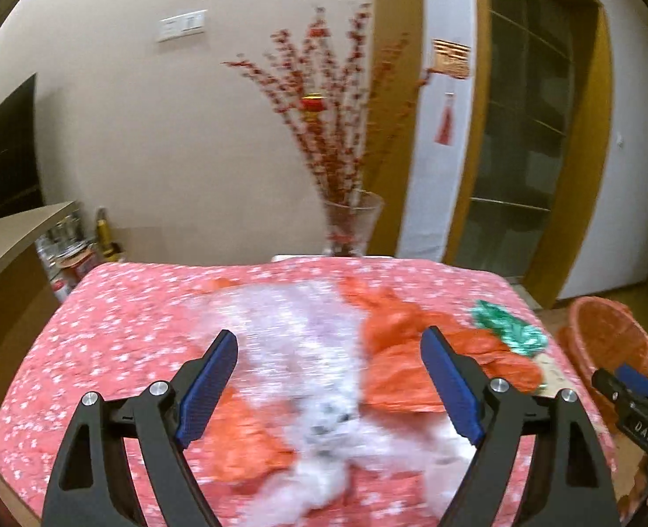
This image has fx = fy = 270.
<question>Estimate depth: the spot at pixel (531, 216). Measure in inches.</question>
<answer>That's 50.6 inches.</answer>
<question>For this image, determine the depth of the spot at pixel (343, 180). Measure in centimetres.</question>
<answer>About 53.0 centimetres from the camera.</answer>
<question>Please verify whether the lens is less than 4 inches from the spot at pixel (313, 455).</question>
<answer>No</answer>
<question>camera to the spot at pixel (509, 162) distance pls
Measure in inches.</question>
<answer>That's 43.6 inches.</answer>
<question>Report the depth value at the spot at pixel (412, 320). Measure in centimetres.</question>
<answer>Depth: 21.8 centimetres.</answer>
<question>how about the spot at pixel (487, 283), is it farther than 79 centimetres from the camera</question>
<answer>No</answer>
